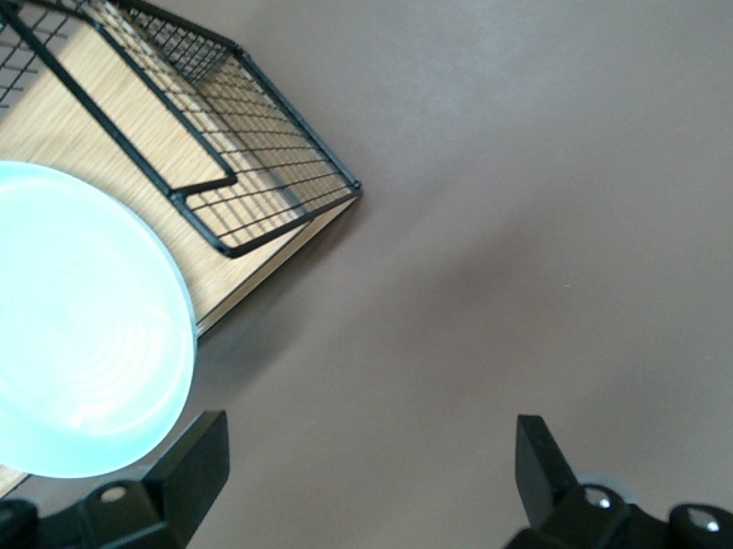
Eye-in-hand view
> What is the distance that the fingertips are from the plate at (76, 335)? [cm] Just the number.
22.0
